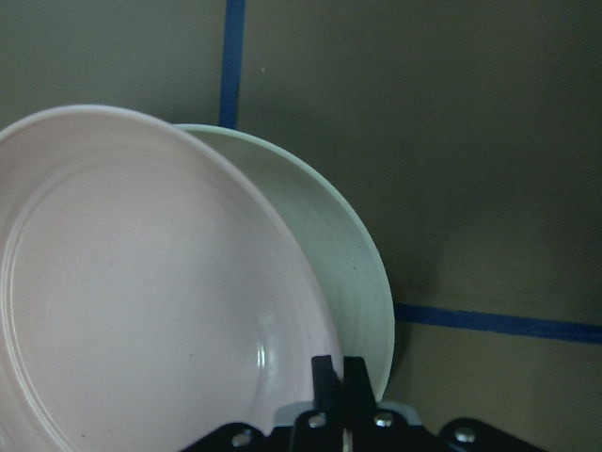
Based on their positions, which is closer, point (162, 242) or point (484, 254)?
point (162, 242)

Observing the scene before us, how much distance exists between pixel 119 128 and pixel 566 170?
194 millimetres

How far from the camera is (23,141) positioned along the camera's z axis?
6.91 inches

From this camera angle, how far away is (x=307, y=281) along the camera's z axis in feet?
0.562

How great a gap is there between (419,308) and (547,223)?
0.072 m

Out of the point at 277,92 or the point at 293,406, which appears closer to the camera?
the point at 293,406

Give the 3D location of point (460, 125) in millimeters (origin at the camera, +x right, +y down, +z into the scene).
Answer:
(72, -46, 201)

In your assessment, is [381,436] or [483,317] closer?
[381,436]

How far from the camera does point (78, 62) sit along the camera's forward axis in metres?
0.223

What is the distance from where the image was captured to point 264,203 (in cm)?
17.0

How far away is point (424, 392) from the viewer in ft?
0.732

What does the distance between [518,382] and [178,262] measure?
17.5 centimetres

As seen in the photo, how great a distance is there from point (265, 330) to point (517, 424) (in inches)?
5.56

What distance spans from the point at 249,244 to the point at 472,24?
13.8cm

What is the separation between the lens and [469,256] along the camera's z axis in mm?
210

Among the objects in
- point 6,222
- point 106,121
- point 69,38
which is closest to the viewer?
point 106,121

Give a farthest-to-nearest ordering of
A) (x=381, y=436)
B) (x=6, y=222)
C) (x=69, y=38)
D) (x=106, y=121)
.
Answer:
(x=69, y=38) > (x=6, y=222) > (x=106, y=121) > (x=381, y=436)

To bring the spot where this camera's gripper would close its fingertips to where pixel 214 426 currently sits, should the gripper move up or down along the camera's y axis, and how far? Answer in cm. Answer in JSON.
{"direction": "down", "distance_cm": 2.9}

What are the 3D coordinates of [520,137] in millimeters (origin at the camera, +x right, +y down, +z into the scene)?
(98, -40, 198)

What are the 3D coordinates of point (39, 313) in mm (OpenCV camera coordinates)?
(-123, 41, 201)

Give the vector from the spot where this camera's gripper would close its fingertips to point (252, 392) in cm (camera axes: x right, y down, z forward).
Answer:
(-3.4, 1.3, 2.6)

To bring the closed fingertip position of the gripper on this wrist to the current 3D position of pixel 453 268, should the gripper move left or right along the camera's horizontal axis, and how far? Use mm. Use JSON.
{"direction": "right", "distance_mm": 60}

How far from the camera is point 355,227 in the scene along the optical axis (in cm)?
19.9

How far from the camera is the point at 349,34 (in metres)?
0.201

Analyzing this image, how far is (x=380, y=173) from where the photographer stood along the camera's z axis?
0.209 metres

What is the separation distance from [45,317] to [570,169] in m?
0.250

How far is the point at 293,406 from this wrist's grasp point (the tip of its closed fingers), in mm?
33
